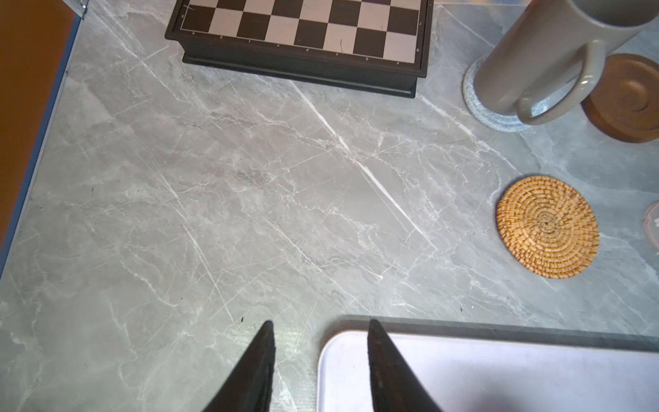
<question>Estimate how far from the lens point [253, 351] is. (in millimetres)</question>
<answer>I'd estimate 76 millimeters.</answer>
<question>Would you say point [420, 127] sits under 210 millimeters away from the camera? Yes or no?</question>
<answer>No.</answer>
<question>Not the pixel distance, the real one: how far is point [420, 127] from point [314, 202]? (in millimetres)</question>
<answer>160 millimeters or so.</answer>
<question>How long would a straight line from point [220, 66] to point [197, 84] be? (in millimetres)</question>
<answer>roughly 38 millimeters</answer>
